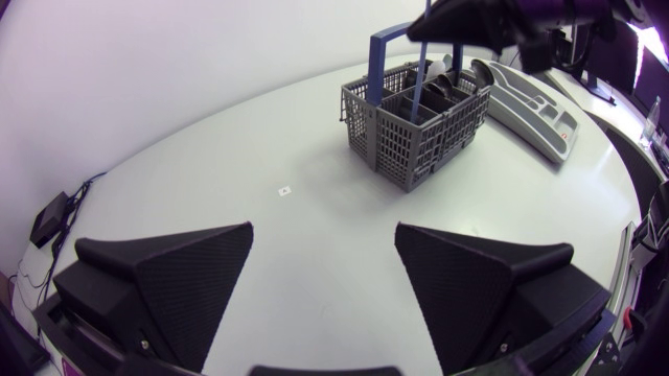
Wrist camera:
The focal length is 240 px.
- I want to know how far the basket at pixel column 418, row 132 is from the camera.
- Maybe 9.8 inches.
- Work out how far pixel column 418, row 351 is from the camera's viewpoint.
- I'd estimate 7.0 inches.
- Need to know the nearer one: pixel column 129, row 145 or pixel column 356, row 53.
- Pixel column 129, row 145 sits closer.
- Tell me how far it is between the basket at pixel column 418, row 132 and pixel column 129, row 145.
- 28.3 inches or so.
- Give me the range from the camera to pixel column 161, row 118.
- Around 20.8 inches.
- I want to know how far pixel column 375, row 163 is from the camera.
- The depth is 13.7 inches.
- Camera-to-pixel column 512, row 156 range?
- 13.8 inches or so.
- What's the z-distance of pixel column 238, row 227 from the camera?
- Somewhere near 3.5 inches.
